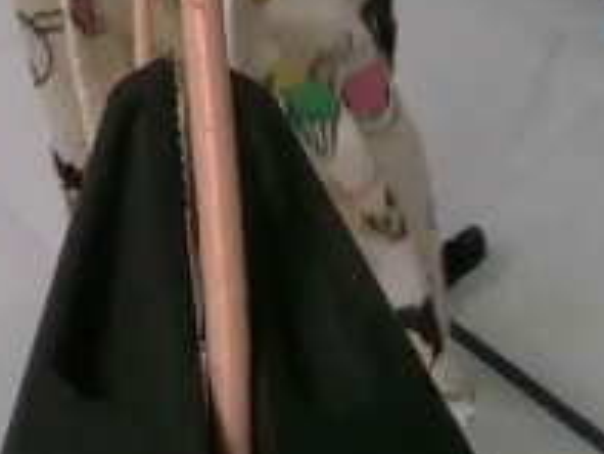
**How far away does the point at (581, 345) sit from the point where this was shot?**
The camera is separated from the point at (581, 345) by 1.29 metres.

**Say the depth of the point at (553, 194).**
The photo places the point at (553, 194) at a depth of 1.41 metres.

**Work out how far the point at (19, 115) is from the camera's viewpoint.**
As far as I can tell, the point at (19, 115) is 1.54 metres from the camera.

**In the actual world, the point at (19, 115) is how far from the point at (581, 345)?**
The point at (19, 115) and the point at (581, 345) are 0.87 metres apart.

